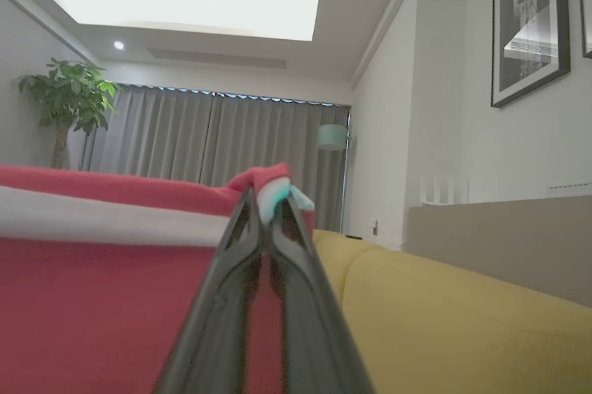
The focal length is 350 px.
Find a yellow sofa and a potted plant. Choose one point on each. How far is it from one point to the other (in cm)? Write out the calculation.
Yellow sofa: at (480, 309), depth ≈ 60.3 cm
Potted plant: at (69, 93), depth ≈ 307.0 cm
Difference in the image plane ≈ 231.3 cm
Depth difference = 307.0 - 60.3 = 246.7 cm
Total distance = √(difference in the image plane² + depth difference²) = √(231.3² + 246.7²) = 338.2 cm
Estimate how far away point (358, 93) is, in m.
3.480
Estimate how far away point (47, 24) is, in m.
3.114
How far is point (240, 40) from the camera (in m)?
3.310
